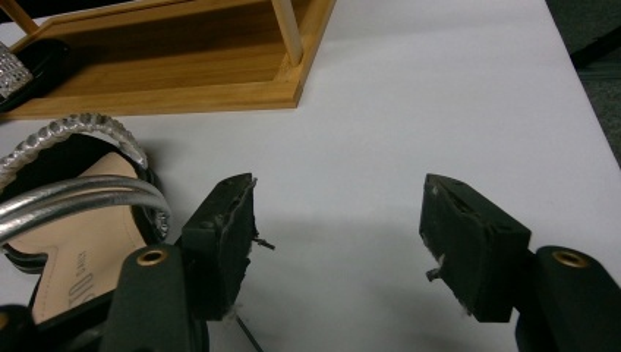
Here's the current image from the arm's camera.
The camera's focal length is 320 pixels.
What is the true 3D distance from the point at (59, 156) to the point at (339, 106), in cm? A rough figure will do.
18
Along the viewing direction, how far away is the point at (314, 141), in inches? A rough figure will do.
8
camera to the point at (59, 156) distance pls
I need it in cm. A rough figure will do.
20
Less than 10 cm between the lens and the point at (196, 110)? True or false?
false
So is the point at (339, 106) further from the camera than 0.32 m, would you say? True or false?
false
